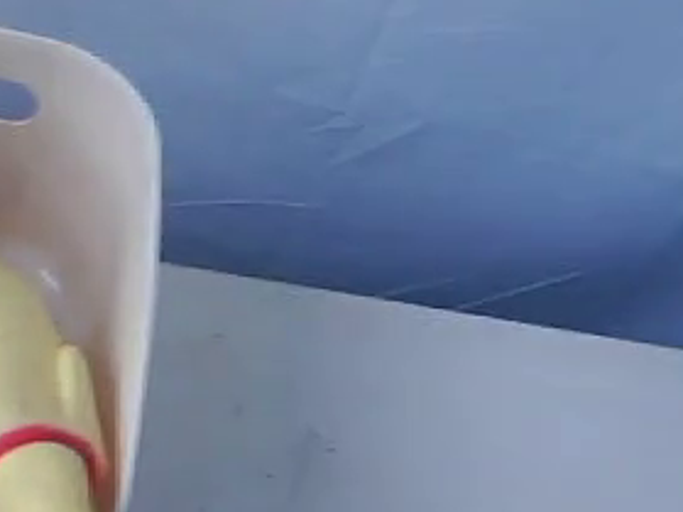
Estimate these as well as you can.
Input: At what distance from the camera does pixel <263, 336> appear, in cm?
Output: 61.7 cm
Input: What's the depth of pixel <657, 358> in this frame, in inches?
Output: 26.9 in
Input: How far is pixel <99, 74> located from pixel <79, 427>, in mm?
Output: 159 mm
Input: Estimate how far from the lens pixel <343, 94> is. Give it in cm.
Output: 69.3 cm
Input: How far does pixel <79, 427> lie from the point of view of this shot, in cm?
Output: 40.4 cm
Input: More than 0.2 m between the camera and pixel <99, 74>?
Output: Yes
